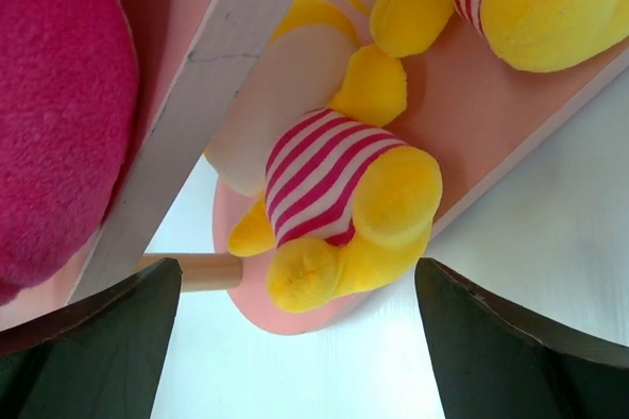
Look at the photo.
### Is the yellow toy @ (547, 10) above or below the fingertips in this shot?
In the shot, the yellow toy @ (547, 10) is above the fingertips.

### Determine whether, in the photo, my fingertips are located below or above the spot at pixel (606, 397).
The fingertips appear above the spot at pixel (606, 397) in the photo.

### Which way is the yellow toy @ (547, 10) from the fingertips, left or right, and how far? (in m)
Relative to the jaws, the side-to-side position of the yellow toy @ (547, 10) is 0.076 m to the right.

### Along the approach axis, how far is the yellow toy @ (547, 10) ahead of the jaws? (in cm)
Ignoring sideways offset, the yellow toy @ (547, 10) is ahead of the fingertips along the gripper's pointing direction by 4.5 cm.

